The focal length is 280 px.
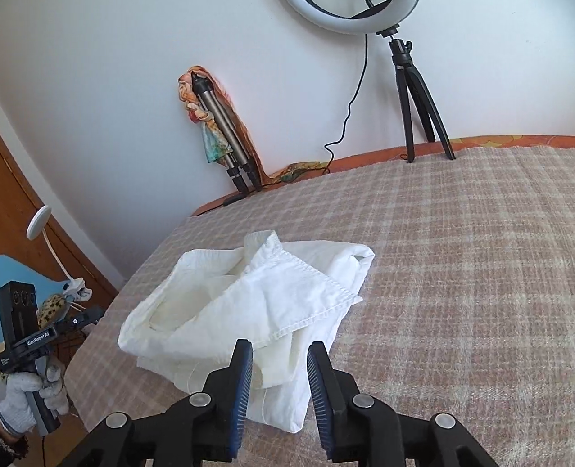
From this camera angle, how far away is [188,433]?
0.054 meters

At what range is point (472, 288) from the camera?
0.194 metres

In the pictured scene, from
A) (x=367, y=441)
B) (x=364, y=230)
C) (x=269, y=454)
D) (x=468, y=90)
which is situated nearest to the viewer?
(x=367, y=441)

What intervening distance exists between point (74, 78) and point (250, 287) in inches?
41.50

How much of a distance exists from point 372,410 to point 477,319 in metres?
0.160

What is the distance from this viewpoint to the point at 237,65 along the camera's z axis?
1.685 feet

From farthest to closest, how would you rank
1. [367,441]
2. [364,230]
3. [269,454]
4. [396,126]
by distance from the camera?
[396,126]
[364,230]
[269,454]
[367,441]

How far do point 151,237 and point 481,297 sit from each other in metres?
1.241

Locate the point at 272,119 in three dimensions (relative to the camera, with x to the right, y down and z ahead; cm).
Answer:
(-3.1, -25.4, 57.9)

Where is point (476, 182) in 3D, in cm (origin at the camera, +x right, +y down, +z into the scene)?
(24.7, -7.6, 30.1)

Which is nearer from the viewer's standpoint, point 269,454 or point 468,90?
point 269,454

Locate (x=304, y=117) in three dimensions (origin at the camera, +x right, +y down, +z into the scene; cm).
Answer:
(3.7, -24.5, 54.9)

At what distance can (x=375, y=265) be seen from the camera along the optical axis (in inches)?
10.72

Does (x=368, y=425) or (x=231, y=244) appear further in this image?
(x=231, y=244)

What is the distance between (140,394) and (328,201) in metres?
0.384

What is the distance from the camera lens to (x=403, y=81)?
363 millimetres

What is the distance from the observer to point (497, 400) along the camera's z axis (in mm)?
115

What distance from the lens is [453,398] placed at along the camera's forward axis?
13.3cm

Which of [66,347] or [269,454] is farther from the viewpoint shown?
[66,347]

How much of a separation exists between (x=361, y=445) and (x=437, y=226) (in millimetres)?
267

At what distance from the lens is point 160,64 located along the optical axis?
0.557 m

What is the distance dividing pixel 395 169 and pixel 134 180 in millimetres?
893

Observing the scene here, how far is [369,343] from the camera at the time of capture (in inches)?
7.93
